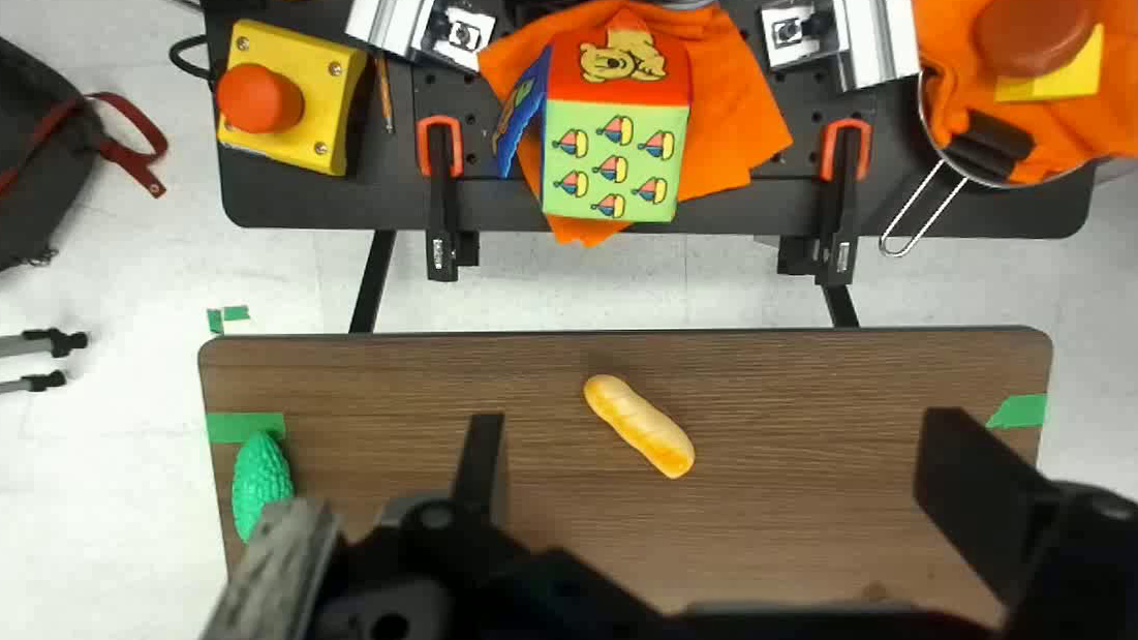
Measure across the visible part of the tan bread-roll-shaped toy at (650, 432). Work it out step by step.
True size ≈ 10.0 cm
Edge pixels: (588, 377), (692, 469)
Apparent size = √((692 − 588)² + (469 − 377)²) = 139 px
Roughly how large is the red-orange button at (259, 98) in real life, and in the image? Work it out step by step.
True size ≈ 3.9 cm
Edge pixels: (259, 64), (259, 132)
Apparent size = 132 − 64 = 68 px
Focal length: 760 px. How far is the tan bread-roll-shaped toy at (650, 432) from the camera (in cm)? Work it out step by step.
Depth = focal length × true size ÷ apparent size = 760 × 10.0 ÷ 139 = 54.7 cm
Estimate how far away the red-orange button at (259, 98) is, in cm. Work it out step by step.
Depth = focal length × true size ÷ apparent size = 760 × 3.9 ÷ 68 = 43.6 cm
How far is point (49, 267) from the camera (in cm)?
127.1
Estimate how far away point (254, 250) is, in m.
1.248
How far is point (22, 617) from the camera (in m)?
1.454
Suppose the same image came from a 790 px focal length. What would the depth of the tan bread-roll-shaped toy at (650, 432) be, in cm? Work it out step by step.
Depth = focal length × true size ÷ apparent size = 790 × 10.0 ÷ 139 = 56.8 cm
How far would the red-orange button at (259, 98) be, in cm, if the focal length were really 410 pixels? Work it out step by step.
Depth = focal length × true size ÷ apparent size = 410 × 3.9 ÷ 68 = 23.5 cm
